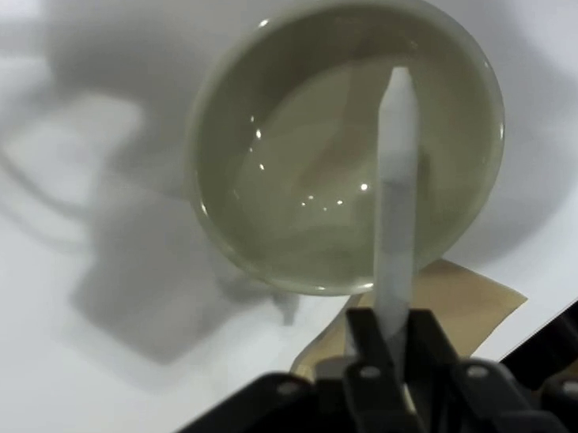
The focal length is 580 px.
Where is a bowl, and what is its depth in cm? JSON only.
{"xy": [287, 102], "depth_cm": 26.8}
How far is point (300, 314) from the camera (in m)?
0.358
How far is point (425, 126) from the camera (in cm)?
26.7
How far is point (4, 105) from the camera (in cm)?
26.7
